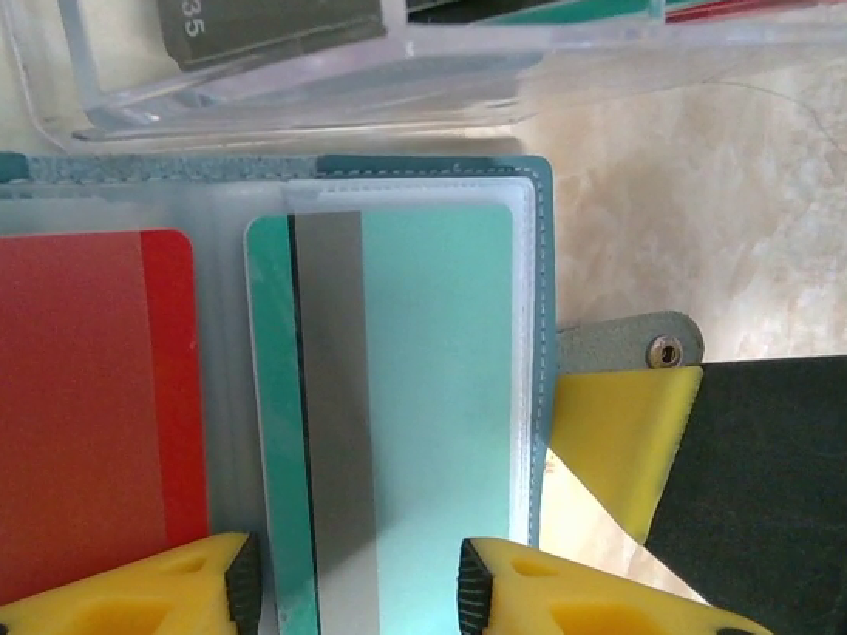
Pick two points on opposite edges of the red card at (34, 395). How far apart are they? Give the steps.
True span ≈ 4.1 cm
Edges: (26, 238), (44, 588)
Span in the image = √((44 − 26)² + (588 − 238)²) = 350 px
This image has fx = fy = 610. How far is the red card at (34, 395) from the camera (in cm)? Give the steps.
Depth = focal length × true span / span in the image = 610 × 4.1 / 350 = 7.1 cm
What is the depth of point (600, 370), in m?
0.154
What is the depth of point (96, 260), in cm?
6.9
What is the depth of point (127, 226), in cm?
7.5
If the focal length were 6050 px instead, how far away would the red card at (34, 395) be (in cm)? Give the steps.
Depth = focal length × true span / span in the image = 6050 × 4.1 / 350 = 70.9 cm
